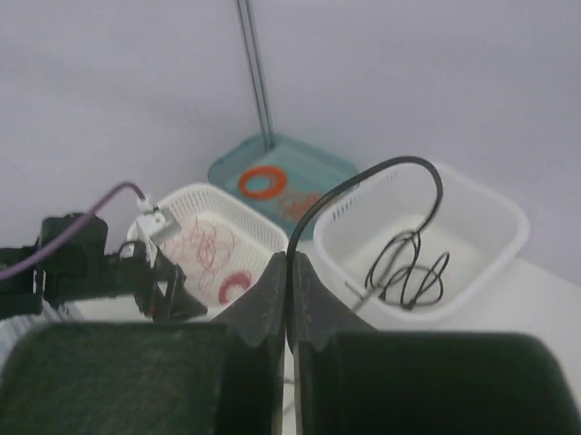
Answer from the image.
**Question:** Give the 3D distance separating the spot at pixel (368, 131) and the spot at pixel (317, 153). Measure in cm. Answer in JSON.
**Answer:** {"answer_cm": 19.4}

**Question:** From the camera, how far is the spot at pixel (317, 153)? Measure in cm. Answer in JSON.
**Answer:** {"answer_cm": 101.7}

**Question:** Can you estimate how far the spot at pixel (19, 122) is from the spot at pixel (557, 204)? Measure in cm. Answer in JSON.
**Answer:** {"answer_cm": 98.4}

**Question:** Is the spot at pixel (236, 234) farther from the camera than the spot at pixel (19, 122), or is it the other way around? Answer in JSON.
**Answer:** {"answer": "spot at pixel (236, 234)"}

**Question:** Which would the camera see as farther away: the spot at pixel (565, 274) or the spot at pixel (374, 307)? Answer in JSON.
**Answer:** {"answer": "spot at pixel (565, 274)"}

**Question:** Please compare the spot at pixel (557, 204) and the spot at pixel (368, 131) and say which is nearer to the camera. Answer in JSON.
**Answer:** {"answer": "spot at pixel (557, 204)"}

**Question:** Distance, the spot at pixel (565, 274) to the spot at pixel (374, 307)? Measure in cm. Answer in JSON.
**Answer:** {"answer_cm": 41.9}

